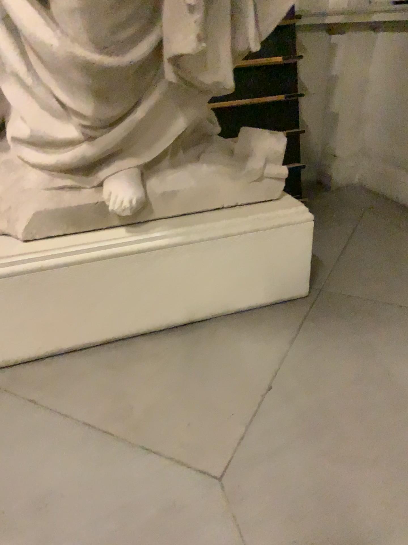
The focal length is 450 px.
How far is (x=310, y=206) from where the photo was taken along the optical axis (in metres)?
3.51

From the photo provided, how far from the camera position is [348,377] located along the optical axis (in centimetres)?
181

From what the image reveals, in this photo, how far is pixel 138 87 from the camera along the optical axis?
1649mm

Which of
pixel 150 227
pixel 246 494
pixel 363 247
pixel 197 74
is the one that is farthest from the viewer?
pixel 363 247

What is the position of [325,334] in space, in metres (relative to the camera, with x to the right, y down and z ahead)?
(0.56, 0.31, 2.06)

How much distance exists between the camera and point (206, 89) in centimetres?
165

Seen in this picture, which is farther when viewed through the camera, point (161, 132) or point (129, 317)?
point (129, 317)

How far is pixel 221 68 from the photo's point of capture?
1.57 m

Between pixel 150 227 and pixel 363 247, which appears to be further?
pixel 363 247

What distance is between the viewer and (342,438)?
5.07 ft

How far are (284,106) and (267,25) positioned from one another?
6.08 feet

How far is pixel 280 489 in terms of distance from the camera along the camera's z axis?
4.54 ft

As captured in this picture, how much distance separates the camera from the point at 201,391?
178 cm

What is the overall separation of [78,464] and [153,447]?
25 centimetres

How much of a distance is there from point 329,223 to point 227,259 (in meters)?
1.35

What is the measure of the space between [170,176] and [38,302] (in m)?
0.79

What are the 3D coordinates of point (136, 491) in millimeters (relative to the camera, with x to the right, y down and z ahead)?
(-208, 698, 1402)

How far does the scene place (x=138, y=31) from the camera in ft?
4.90

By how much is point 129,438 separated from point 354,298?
4.38 feet

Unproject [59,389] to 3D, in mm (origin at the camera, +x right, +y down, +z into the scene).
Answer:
(-580, 496, 1826)

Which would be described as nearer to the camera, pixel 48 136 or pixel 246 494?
pixel 246 494

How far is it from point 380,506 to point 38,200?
168 cm

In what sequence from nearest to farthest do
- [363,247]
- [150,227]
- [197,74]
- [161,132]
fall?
1. [197,74]
2. [161,132]
3. [150,227]
4. [363,247]
